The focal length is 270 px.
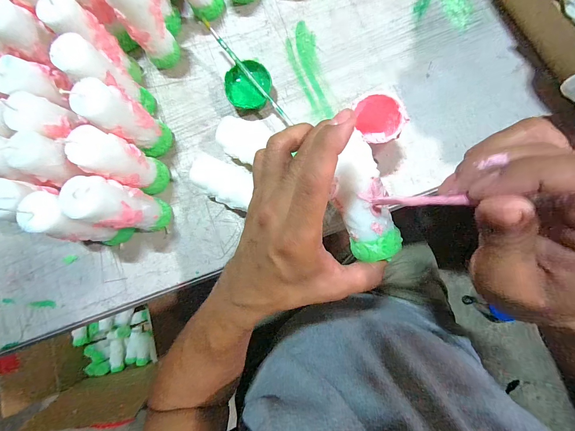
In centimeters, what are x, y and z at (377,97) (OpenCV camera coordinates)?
(8.5, -11.2, 25.9)

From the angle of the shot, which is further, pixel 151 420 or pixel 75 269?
pixel 75 269

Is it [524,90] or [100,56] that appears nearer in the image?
[100,56]

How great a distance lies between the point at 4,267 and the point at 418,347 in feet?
1.703

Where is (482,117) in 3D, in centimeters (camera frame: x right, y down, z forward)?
(21.7, -10.9, 30.6)

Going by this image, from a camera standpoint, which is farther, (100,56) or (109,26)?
(109,26)

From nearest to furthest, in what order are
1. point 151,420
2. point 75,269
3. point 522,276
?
1. point 522,276
2. point 151,420
3. point 75,269

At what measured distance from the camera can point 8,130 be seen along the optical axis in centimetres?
25.3

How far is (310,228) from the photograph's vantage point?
17.1cm

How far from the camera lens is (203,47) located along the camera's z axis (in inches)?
14.14

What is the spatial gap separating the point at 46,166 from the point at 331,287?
0.282m

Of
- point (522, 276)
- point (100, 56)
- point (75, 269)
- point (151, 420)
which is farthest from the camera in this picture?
point (75, 269)

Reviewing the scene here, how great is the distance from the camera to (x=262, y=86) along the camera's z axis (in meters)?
0.319

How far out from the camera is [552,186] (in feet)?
0.387

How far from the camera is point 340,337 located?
319mm

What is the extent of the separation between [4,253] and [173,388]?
295 millimetres

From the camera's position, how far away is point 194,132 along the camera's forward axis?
0.343 meters

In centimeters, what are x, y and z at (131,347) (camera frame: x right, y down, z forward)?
(-60.5, 50.9, 105.9)

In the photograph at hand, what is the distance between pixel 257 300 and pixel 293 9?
357 mm

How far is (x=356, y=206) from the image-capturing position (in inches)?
8.45

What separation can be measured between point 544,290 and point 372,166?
0.126 meters

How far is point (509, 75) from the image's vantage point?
0.305 metres

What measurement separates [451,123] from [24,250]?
55.0cm
